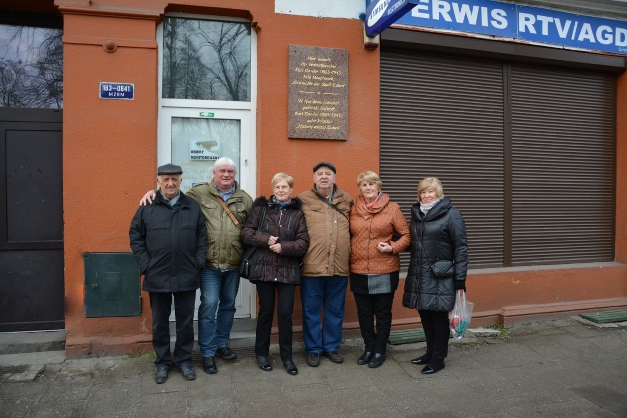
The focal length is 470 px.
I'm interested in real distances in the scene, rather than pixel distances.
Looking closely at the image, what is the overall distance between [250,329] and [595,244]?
4.83m

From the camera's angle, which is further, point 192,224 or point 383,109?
point 383,109

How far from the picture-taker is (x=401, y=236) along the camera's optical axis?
433cm

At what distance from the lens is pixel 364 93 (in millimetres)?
5199

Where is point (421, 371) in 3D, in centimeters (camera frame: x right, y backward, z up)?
(99, -429, -149)

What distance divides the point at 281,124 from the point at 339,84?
79 centimetres

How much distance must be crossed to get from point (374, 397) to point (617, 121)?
209 inches

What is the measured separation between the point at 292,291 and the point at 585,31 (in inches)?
202

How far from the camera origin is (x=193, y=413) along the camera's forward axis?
137 inches

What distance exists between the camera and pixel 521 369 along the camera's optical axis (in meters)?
4.36

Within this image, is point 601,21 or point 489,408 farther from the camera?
point 601,21

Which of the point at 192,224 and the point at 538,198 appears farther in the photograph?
the point at 538,198

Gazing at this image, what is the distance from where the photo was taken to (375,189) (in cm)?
429

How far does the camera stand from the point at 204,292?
425 centimetres

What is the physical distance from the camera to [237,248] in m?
4.24

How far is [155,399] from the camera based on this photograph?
368cm

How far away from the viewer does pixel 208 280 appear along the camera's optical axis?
4.23 meters

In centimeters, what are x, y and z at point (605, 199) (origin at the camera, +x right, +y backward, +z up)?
(404, -650, 13)

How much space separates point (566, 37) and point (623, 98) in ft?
4.12

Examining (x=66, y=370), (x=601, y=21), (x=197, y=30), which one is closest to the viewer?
(x=66, y=370)

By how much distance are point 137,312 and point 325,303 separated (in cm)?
187

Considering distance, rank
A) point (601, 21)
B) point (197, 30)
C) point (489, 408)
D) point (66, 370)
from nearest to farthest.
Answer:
point (489, 408) → point (66, 370) → point (197, 30) → point (601, 21)

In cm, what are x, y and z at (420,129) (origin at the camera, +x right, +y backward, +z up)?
(130, -570, 96)
